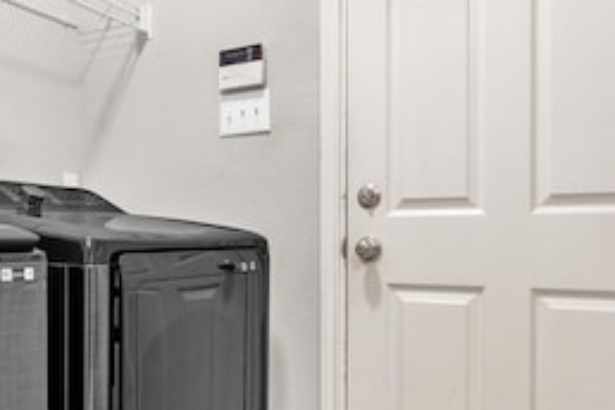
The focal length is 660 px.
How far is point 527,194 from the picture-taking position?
1.66 meters

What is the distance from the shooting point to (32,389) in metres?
1.07

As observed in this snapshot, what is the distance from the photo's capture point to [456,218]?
173 centimetres

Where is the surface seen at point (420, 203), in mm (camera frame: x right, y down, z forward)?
(292, 0, 1781)

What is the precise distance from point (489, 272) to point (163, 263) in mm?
825

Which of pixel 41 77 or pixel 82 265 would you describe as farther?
pixel 41 77

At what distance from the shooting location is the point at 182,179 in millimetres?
2106

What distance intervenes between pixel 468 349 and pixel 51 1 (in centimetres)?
171

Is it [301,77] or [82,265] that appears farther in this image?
[301,77]

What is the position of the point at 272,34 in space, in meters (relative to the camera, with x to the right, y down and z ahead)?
(-0.11, -0.50, 1.97)

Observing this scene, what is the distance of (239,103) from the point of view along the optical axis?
2.01 meters

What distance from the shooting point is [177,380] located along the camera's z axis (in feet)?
4.55

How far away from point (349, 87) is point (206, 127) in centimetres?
49

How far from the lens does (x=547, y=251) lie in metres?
1.63

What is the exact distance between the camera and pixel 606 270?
1579mm

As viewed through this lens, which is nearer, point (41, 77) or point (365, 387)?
point (365, 387)

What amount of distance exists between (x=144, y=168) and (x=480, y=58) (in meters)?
1.10

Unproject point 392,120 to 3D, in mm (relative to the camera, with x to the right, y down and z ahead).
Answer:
(221, -225, 1822)

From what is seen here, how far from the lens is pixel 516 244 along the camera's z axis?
1665 millimetres

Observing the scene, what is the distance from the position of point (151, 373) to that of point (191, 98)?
41.4 inches

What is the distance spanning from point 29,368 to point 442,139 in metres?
1.15

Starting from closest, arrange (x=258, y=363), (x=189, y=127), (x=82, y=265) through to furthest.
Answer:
(x=82, y=265) → (x=258, y=363) → (x=189, y=127)

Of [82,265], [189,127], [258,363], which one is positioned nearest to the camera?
[82,265]
